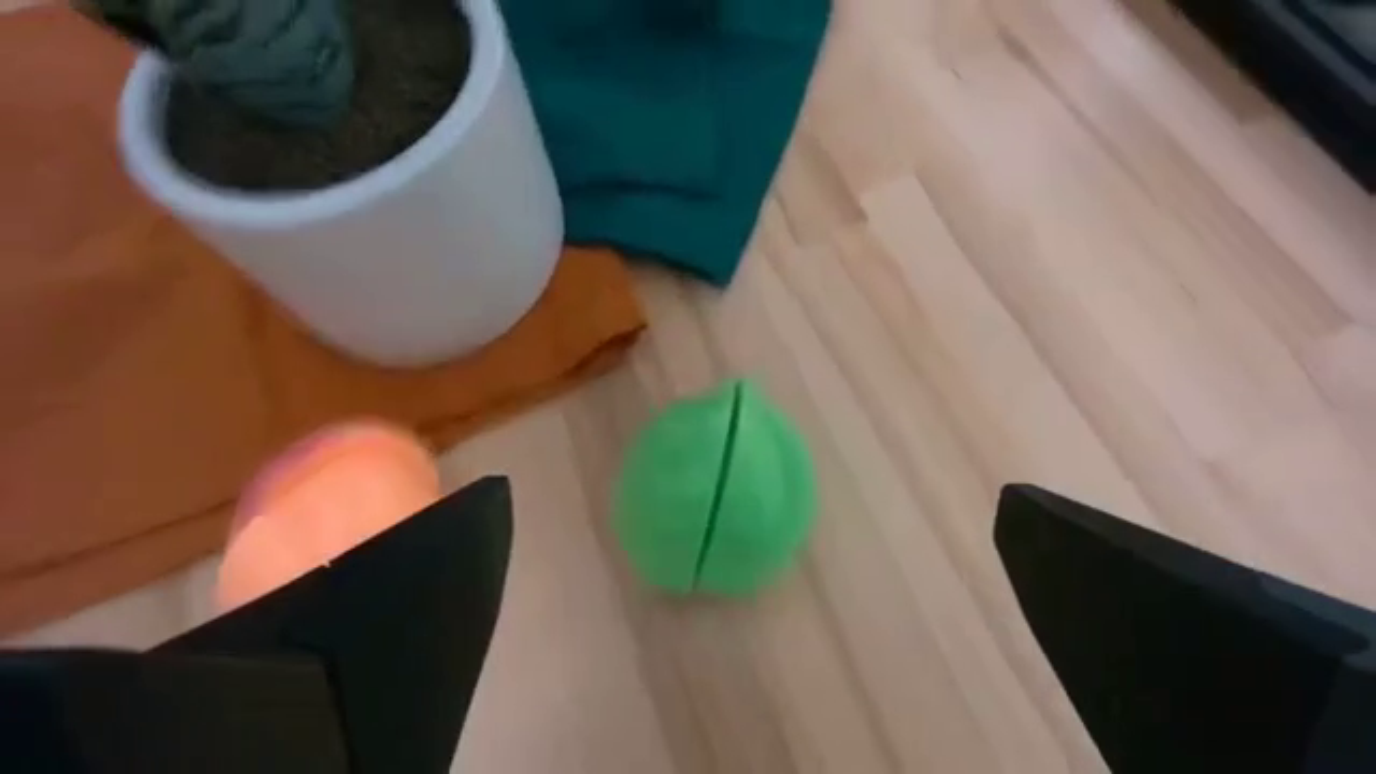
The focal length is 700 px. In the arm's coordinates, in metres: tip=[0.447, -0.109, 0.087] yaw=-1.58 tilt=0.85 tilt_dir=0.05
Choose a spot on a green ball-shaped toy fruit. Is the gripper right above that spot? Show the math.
Green ball-shaped toy fruit: pixel (714, 489)
Going straight down, the gripper lands at: (745, 587)
Offset right in the image ≈ -0.006 m
Offset up in the image ≈ 0.017 m
Image right, in the arm's axes = (cos(yaw), sin(yaw)) = (cos(-1.58), sin(-1.58)) = (-0.009, -1.000)
Image up, in the arm's axes = (-sin(yaw), cos(yaw)) = (1.000, -0.009)
Move = offset right × image right + offset up × image up = -0.006 × (-0.009, -1.000) + 0.017 × (1.000, -0.009) = (0.017, 0.006) m
Target = tip + move = (0.447, -0.109) + (0.017, 0.006) = (0.464, -0.103) m
Length of the move = √(0.017² + 0.006²) = 0.018 m
Lined up (within 0.02 m)? 0.018 < 0.02, so yes
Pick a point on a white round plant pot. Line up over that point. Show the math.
White round plant pot: pixel (353, 216)
Going straight down, the gripper lands at: (745, 587)
Offset right in the image ≈ -0.084 m
Offset up in the image ≈ 0.071 m
Image right, in the arm's axes = (cos(yaw), sin(yaw)) = (cos(-1.58), sin(-1.58)) = (-0.009, -1.000)
Image up, in the arm's axes = (-sin(yaw), cos(yaw)) = (1.000, -0.009)
Move = offset right × image right + offset up × image up = -0.084 × (-0.009, -1.000) + 0.071 × (1.000, -0.009) = (0.072, 0.083) m
Target = tip + move = (0.447, -0.109) + (0.072, 0.083) = (0.519, -0.026) m
Length of the move = √(0.072² + 0.083²) = 0.110 m
Lined up before moving (within 0.02 m)? 0.110 ≥ 0.02, so no
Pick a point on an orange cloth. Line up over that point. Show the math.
Orange cloth: pixel (130, 409)
Going straight down, the gripper lands at: (745, 587)
Offset right in the image ≈ -0.185 m
Offset up in the image ≈ 0.058 m
Image right, in the arm's axes = (cos(yaw), sin(yaw)) = (cos(-1.58), sin(-1.58)) = (-0.009, -1.000)
Image up, in the arm's axes = (-sin(yaw), cos(yaw)) = (1.000, -0.009)
Move = offset right × image right + offset up × image up = -0.185 × (-0.009, -1.000) + 0.058 × (1.000, -0.009) = (0.060, 0.184) m
Target = tip + move = (0.447, -0.109) + (0.060, 0.184) = (0.507, 0.075) m
Length of the move = √(0.060² + 0.184²) = 0.194 m
Lined up before moving (within 0.02 m)? 0.194 ≥ 0.02, so no
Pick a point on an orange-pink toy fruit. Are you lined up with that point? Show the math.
Orange-pink toy fruit: pixel (323, 506)
Going straight down, the gripper lands at: (745, 587)
Offset right in the image ≈ -0.092 m
Offset up in the image ≈ 0.014 m
Image right, in the arm's axes = (cos(yaw), sin(yaw)) = (cos(-1.58), sin(-1.58)) = (-0.009, -1.000)
Image up, in the arm's axes = (-sin(yaw), cos(yaw)) = (1.000, -0.009)
Move = offset right × image right + offset up × image up = -0.092 × (-0.009, -1.000) + 0.014 × (1.000, -0.009) = (0.015, 0.092) m
Target = tip + move = (0.447, -0.109) + (0.015, 0.092) = (0.462, -0.017) m
Length of the move = √(0.015² + 0.092²) = 0.093 m
Lined up (within 0.02 m)? 0.093 ≥ 0.02, so no
